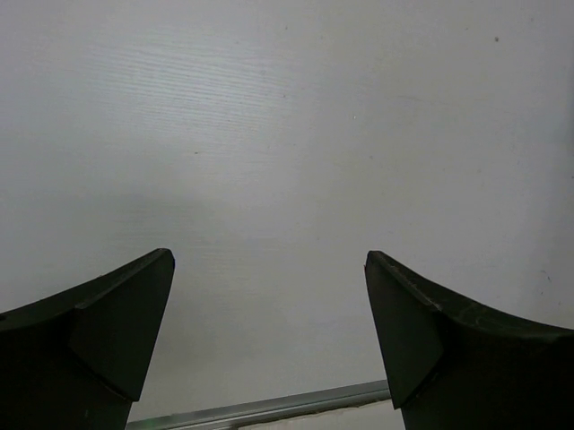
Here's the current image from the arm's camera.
Input: Does pixel <346, 283> sit beyond the 30 inches mark from the camera? Yes or no?
Output: no
Input: Does pixel <334, 73> sit beyond the 30 inches mark from the camera? Yes or no?
Output: no
Input: Does pixel <171, 360> sit beyond the 30 inches mark from the camera? Yes or no?
Output: no
Input: Does pixel <551, 216> sit beyond the 49 inches mark from the camera? Yes or no?
Output: no
Input: Does pixel <327, 64> sit beyond the 6.8 inches mark from the camera? Yes or no?
Output: yes
Input: Does pixel <394, 14> sit beyond the 40 inches mark from the camera? Yes or no?
Output: no
